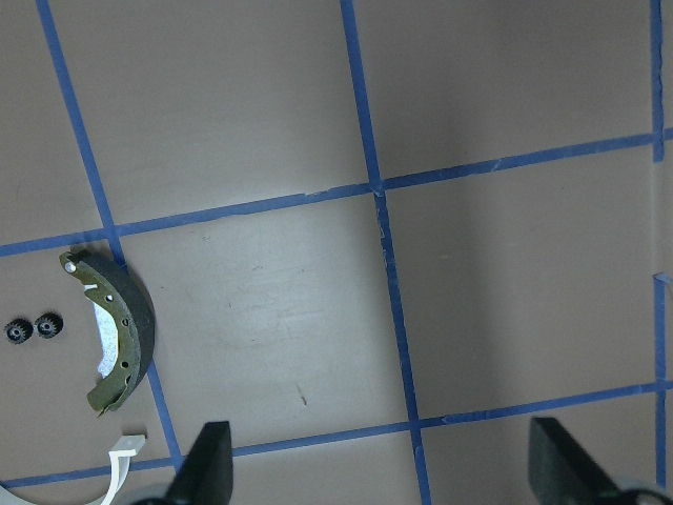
Query: how much left or right till im lined up with the gear at (19, 330)
Reply in plain English.
Result: Centering the tool tip on the gear at (19, 330) calls for a sideways translation of 308 mm to the left.
Query: how far is the gear at (19, 330) in front of gripper along the direction its pointing
Reply in plain English.
Result: The forward offset of the gear at (19, 330) from the gripper's fingertips along the gripper's pointing direction is 280 mm.
